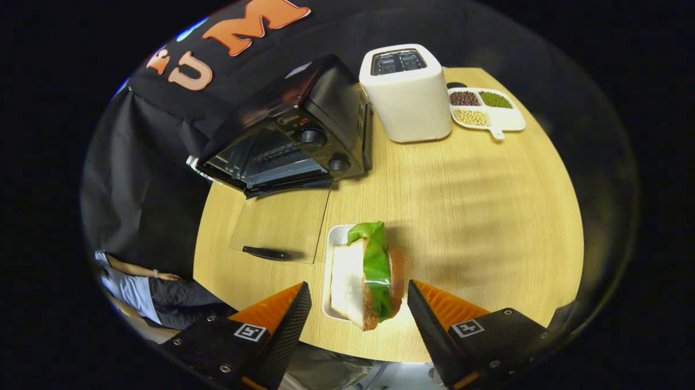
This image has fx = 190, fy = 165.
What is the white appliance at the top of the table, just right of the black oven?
A toaster.
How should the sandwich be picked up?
Gently, without squeezing the filling out.
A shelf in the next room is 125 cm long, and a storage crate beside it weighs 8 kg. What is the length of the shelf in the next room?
125 cm.
Compute the depth of the white two-slot pop-up toaster at [405, 98] in camera coordinates. (in mm)
~239 mm
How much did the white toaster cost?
Can't tell from the photo.
